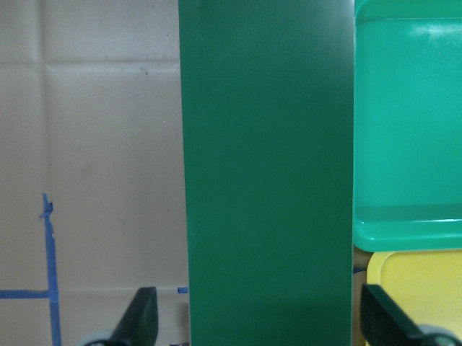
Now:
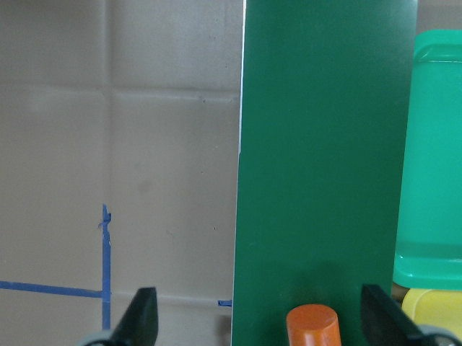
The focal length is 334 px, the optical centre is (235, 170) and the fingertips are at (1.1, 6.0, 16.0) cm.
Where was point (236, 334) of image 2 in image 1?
[195, 326]
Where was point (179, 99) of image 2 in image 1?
[119, 72]
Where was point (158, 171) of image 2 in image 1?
[102, 153]
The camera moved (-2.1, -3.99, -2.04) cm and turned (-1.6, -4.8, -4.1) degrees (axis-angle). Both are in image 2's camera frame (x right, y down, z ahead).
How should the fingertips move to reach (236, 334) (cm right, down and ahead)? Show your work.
In image 1: (195, 326)
Lens distortion: small
Corrected for the turn = (195, 326) rotated by (1.6, 4.8, 4.1) degrees = (213, 311)
Shift in x = 213 − 236 = -23 px
Pixels from centre = 213 − 235 = -22 px
Depth = (focal length × move right − pixels from centre × move ahead) / shift = (334 × (-2.1) − (-22) × (-2.04)) / (-23) = (-701.4 − 44.88) / (-23) = -746.28 / (-23) = 32.4 cm
Right of the camera = (x − centre x) × depth / focal length = (236 − 235) × 32.4 / 334 = 0.1 cm
Down from the camera = (y − centre y) × depth / focal length = (334 − 170) × 32.4 / 334 = 15.9 cm
From the fingertips = (right, down, depth) − fingertips = (0.1, 15.9, 32.4) − (1.1, 6.0, 16.0) = (-1.0, 9.9, 16.4) cm
Would closing now pinch that exact spot? no
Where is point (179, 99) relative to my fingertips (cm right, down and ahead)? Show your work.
In image 1: (119, 72)
Lens distortion: small
Corrected for the turn = (119, 72) rotated by (1.6, 4.8, 4.1) degrees = (156, 57)
Shift in y = 57 − 99 = -42 px
Pixels from centre = 57 − 170 = -113 px
Depth = (focal length × move down − pixels from centre × move ahead) / shift = (334 × (-3.99) − (-113) × (-2.04)) / (-42) = (-1332.66 − 230.52) / (-42) = -1563.18 / (-42) = 37.2 cm
Right of the camera = (x − centre x) × depth / focal length = (179 − 235) × 37.2 / 334 = -6.2 cm
Down from the camera = (y − centre y) × depth / focal length = (99 − 170) × 37.2 / 334 = -7.9 cm
From the fingertips = (right, down, depth) − fingertips = (-6.2, -7.9, 37.2) − (1.1, 6.0, 16.0) = (-7.3, -13.9, 21.2) cm
Would closing now pinch that exact spot? no
